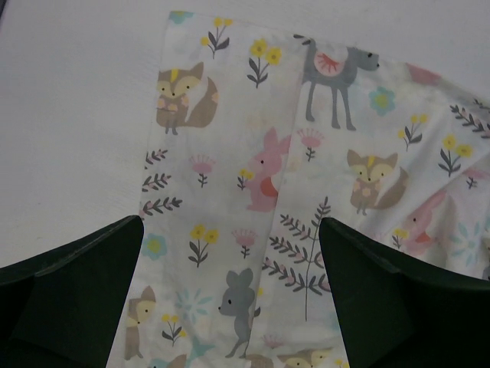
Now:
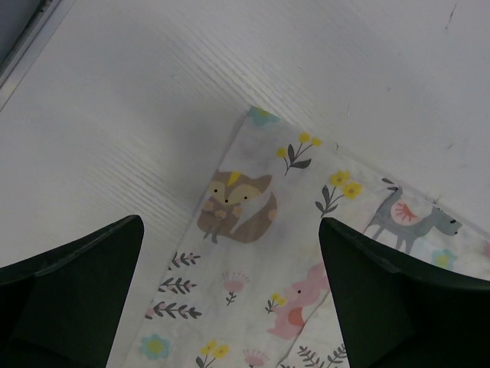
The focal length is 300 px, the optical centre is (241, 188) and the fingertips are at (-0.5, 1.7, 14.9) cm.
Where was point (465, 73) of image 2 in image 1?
out of view
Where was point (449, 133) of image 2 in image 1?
out of view
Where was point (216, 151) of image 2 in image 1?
[153, 56]
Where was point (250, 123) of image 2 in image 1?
[172, 24]
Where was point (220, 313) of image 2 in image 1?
[198, 195]
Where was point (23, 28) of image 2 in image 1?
out of view
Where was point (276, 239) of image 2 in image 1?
[226, 118]
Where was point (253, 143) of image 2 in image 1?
[179, 40]
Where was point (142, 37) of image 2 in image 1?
out of view
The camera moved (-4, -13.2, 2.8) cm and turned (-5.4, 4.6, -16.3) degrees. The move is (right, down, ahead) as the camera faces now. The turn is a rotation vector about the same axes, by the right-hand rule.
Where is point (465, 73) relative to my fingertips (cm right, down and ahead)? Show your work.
Match in image 1: out of view, so can't triangulate
Depth ≈ 21.5 cm
Right of the camera ≈ 16.3 cm
Down from the camera ≈ -8.3 cm
Offset = (right, down, depth) - fingertips = (16.3, -8.3, 21.5) - (-0.5, 1.7, 14.9) = (16.8, -10.0, 6.6) cm
Between the fingers? no
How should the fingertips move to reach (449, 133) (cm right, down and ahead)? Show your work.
Match in image 1: out of view, so can't triangulate
Depth ≈ 22.5 cm
Right of the camera ≈ 15.8 cm
Down from the camera ≈ -4.2 cm
Offset = (right, down, depth) - fingertips = (15.8, -4.2, 22.5) - (-0.5, 1.7, 14.9) = (16.3, -5.9, 7.6) cm
Between the fingers? no
